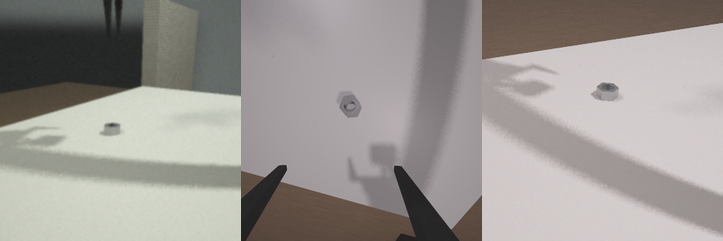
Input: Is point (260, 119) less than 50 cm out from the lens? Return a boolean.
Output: True
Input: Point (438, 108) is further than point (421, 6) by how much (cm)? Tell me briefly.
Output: Close to 6.7 cm.
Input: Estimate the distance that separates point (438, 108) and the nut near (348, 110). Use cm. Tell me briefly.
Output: Close to 20.0 cm.
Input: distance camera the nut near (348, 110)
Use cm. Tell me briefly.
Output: Maybe 31.0 cm.
